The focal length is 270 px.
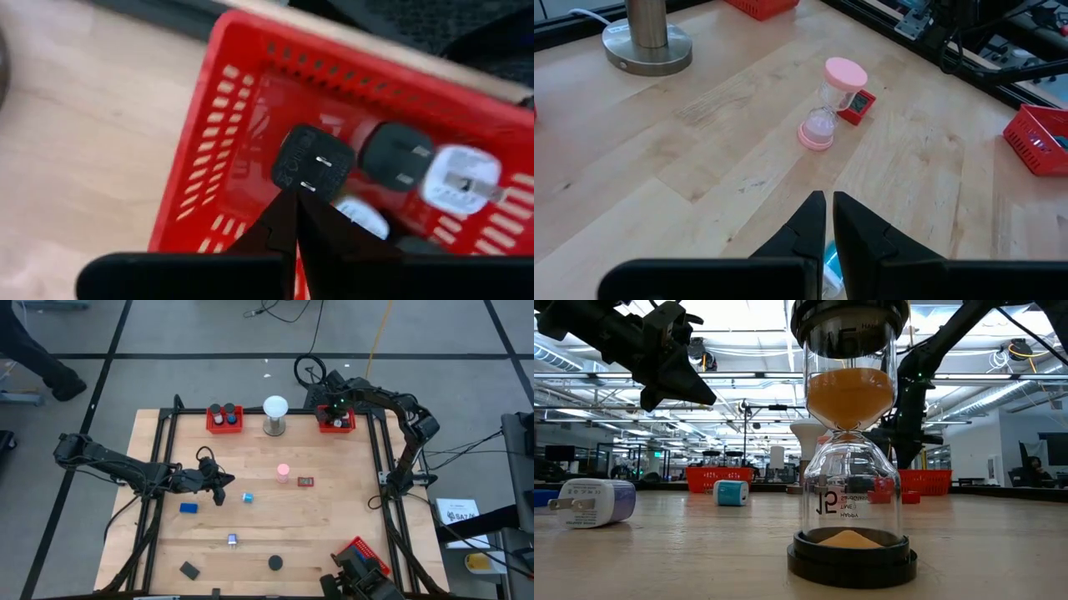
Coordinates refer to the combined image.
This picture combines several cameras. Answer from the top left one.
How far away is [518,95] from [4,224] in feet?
1.089

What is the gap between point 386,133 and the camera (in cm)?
12.3

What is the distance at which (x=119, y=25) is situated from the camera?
0.157 meters

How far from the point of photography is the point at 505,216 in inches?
4.65

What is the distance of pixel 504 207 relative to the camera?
11.9cm

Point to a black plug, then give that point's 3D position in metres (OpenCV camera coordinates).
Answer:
(313, 162), at (0.022, 0.005, 0.133)

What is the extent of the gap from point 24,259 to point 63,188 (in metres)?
0.063

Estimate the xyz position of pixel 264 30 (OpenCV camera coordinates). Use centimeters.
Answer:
(-0.1, -4.5, 9.9)

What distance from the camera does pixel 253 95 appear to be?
0.504 ft

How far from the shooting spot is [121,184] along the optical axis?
17.3 centimetres

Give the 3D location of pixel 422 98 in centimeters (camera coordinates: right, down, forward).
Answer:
(6.4, -2.2, 11.2)

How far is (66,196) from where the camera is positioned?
178 mm

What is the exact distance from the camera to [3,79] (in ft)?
0.531

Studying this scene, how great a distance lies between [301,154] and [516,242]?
9.8 centimetres

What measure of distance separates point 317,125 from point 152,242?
0.102 m

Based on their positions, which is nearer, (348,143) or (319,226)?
(319,226)

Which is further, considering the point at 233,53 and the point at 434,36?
the point at 434,36
